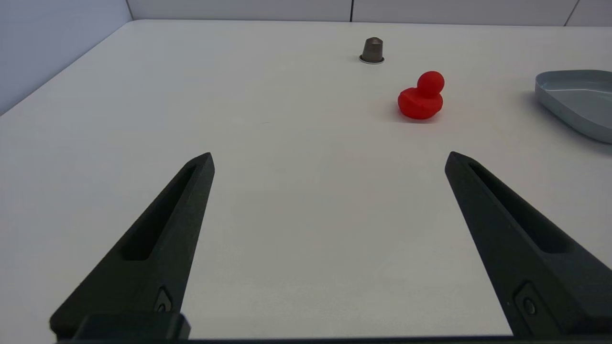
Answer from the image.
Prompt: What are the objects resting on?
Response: A plain white tabletop

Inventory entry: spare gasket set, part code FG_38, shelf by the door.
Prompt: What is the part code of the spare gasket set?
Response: The part code is FG_38.

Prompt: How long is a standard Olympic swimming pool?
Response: 50 metres

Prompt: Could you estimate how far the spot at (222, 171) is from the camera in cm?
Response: 26.5

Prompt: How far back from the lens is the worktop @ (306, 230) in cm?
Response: 22.0

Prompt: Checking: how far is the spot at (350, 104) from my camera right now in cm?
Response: 35.3

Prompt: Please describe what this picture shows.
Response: A gripper with two dark fingers is held over a white surface that has a few small objects towards the back and a grey tray at the right edge.

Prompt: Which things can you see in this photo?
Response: There is a red object with a round knob, a small dark capsule, a grey tray and two dark gripper fingers.

